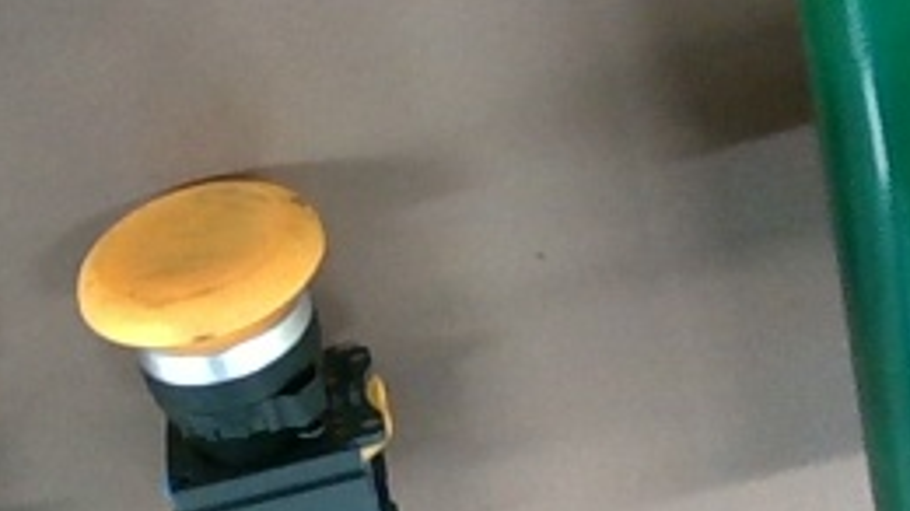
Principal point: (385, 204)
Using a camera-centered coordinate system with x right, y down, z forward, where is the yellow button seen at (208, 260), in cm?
-2.7, 0.8, 20.5

